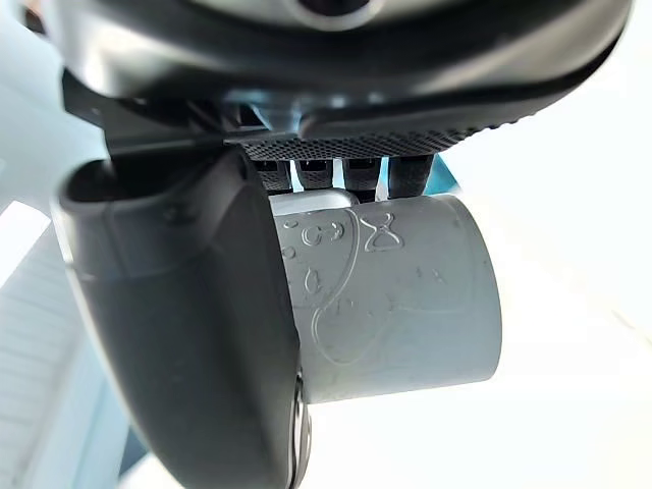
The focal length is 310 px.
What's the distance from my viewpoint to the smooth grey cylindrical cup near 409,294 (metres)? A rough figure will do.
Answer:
0.09m
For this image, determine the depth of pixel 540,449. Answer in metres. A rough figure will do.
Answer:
0.51m
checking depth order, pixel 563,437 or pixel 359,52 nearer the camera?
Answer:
pixel 359,52
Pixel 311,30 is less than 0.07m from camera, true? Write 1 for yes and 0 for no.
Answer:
1
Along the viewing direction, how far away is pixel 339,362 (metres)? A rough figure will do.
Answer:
0.09m
